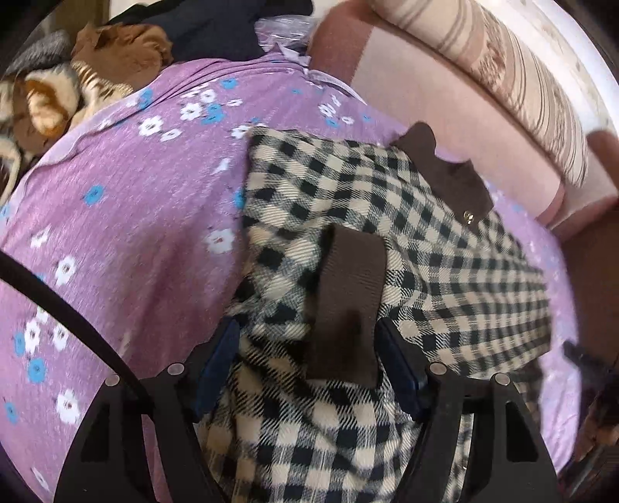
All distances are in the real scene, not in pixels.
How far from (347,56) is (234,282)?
0.445 metres

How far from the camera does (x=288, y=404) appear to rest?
111 mm

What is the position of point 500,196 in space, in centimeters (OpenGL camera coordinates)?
(42.8, 13.9, -38.8)

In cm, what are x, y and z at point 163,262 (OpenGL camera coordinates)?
(-9.9, -0.2, -14.2)

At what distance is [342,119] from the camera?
0.290 m

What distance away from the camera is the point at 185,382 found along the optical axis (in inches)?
2.62

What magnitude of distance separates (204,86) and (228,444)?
1.193 feet

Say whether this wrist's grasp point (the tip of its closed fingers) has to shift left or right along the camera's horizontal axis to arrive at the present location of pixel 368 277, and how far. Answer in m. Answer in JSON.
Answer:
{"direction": "right", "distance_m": 0.038}

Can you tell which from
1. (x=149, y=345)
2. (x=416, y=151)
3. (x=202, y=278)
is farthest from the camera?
(x=416, y=151)

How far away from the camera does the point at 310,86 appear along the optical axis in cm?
32.3

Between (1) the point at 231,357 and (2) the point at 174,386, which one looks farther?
(1) the point at 231,357

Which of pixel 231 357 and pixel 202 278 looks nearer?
pixel 231 357

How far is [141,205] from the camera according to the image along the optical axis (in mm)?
153

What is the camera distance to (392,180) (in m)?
0.203

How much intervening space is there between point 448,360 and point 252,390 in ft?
0.446

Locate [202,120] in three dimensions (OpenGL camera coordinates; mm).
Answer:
(-117, 153, -212)

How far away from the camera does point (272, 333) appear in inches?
4.85

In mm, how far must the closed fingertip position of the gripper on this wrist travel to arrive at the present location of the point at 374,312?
43

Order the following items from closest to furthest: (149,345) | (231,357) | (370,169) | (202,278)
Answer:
(231,357) < (149,345) < (202,278) < (370,169)

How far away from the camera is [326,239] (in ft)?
0.475

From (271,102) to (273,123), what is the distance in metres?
0.054

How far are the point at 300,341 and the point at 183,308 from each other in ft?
0.249

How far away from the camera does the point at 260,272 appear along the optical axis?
0.126m

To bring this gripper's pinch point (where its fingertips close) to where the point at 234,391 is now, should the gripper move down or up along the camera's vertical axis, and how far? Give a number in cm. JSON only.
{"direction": "down", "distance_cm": 3.4}

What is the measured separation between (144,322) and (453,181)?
36.0cm

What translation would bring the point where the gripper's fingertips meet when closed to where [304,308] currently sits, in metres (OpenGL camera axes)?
(-0.002, 0.007, -0.003)

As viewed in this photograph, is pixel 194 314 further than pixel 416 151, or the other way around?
pixel 416 151
